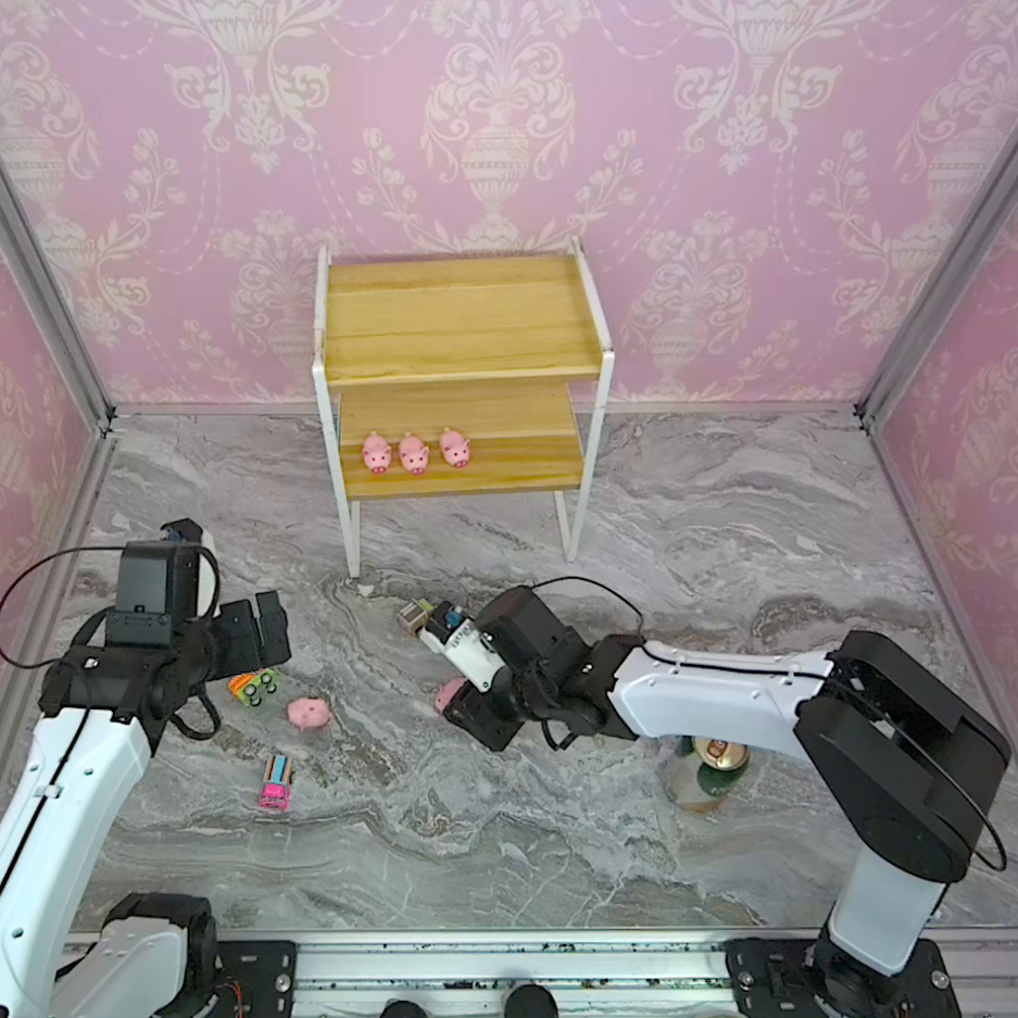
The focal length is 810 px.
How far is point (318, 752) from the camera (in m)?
0.90
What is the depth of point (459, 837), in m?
0.84
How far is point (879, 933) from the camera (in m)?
0.61
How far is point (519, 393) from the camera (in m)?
1.03
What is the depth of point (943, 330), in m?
1.12
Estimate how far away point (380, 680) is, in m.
0.95
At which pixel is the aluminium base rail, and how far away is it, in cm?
(406, 979), 76.9 cm
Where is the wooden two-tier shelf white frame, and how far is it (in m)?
(435, 376), 0.803 m
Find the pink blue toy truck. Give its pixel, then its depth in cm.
(277, 773), 85.3 cm
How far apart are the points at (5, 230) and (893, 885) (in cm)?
112.7
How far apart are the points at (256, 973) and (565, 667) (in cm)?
41.2
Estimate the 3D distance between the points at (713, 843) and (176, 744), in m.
0.59
